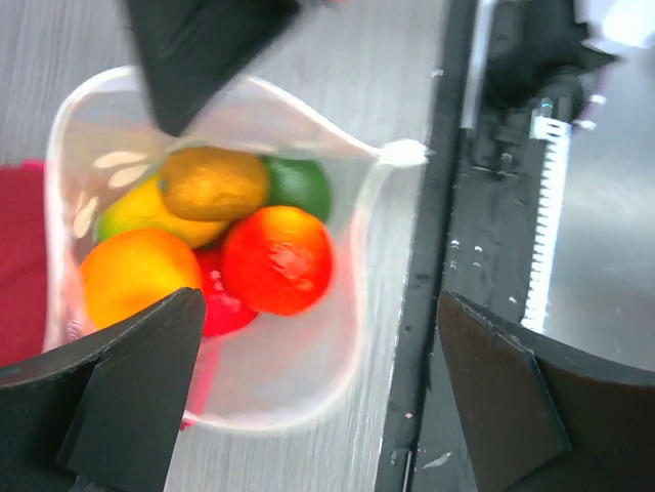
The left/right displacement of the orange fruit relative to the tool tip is 0.11 metres left.
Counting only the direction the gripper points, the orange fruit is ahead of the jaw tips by 0.06 metres.
